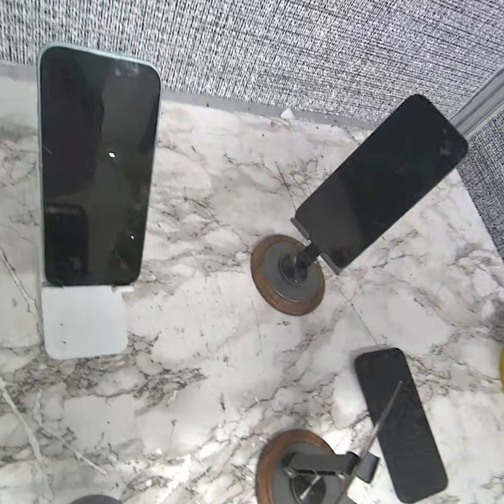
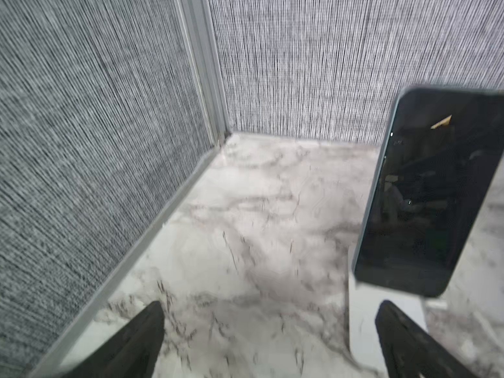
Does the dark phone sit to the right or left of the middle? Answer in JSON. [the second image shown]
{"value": "right"}

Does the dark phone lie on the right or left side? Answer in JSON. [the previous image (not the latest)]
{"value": "left"}

